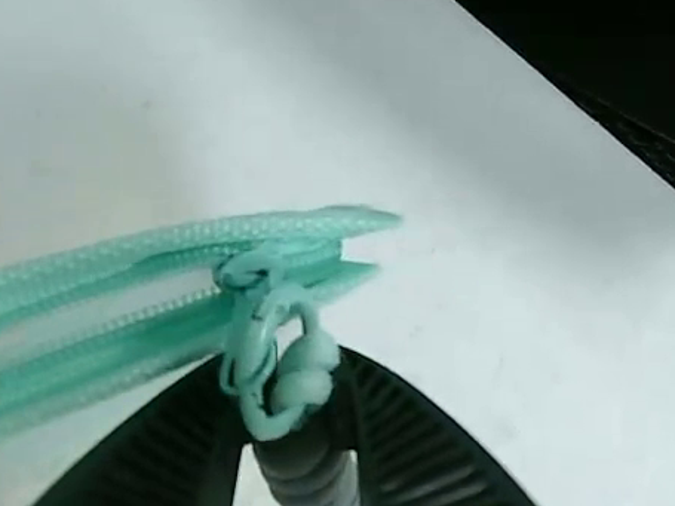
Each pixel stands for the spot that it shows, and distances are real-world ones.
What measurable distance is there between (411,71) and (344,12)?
0.054 meters

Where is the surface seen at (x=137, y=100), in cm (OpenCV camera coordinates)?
(-10.6, -8.1, 35.2)

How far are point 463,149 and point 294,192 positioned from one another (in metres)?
0.107

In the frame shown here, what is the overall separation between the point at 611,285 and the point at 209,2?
0.282 m

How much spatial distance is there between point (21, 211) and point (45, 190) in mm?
15

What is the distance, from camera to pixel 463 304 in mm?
361

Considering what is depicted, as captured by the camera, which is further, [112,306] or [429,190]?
[429,190]

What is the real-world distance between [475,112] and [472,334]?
0.137m

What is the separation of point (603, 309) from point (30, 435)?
30.1 centimetres

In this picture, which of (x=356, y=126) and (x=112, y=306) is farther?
(x=356, y=126)

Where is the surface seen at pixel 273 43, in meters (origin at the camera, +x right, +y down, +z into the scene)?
(-0.037, -0.120, 0.384)

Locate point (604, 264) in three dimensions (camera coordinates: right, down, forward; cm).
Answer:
(15.5, 0.7, 39.2)

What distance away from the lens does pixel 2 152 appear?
1.067ft

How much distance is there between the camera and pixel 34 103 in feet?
1.107

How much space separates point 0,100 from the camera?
13.13 inches

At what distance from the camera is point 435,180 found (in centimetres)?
38.1

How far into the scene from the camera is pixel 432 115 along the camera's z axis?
0.395m

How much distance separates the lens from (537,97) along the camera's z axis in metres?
0.419

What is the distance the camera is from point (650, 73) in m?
0.468

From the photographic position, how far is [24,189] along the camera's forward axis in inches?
12.68

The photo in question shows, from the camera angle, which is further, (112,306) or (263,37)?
(263,37)
